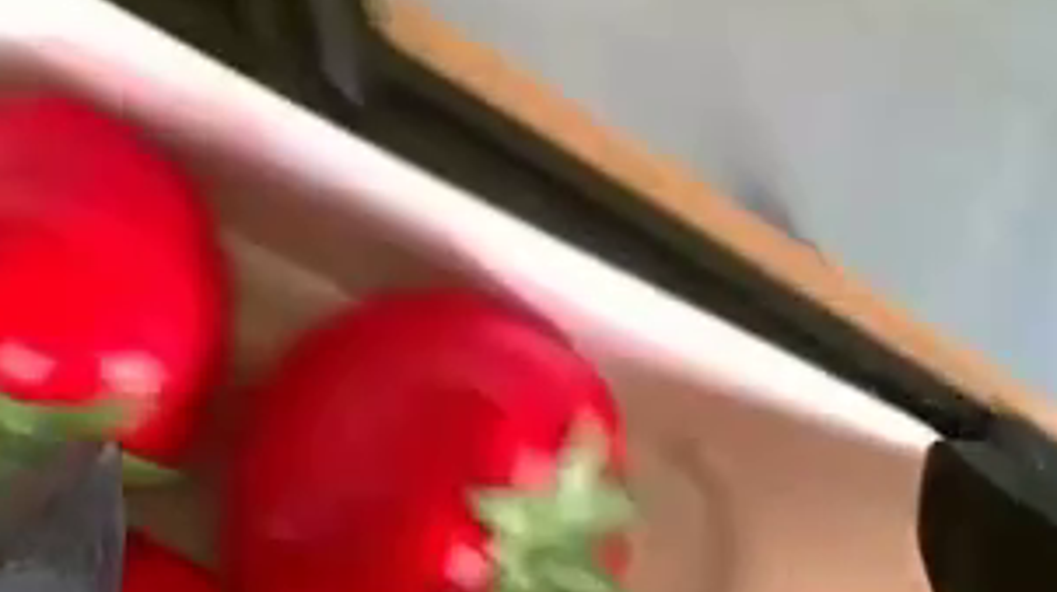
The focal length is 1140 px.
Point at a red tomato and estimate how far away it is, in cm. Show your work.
Position in the image: (425, 513)
Edges: (229, 501), (628, 510)
Apparent size = √((628 − 229)² + (510 − 501)²) = 399 px
Physical size ≈ 6.5 cm
Depth = focal length × physical size / apparent size = 1140 × 6.5 / 399 = 18.6 cm
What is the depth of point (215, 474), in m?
0.193
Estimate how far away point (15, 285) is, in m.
0.161
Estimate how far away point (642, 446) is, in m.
0.209
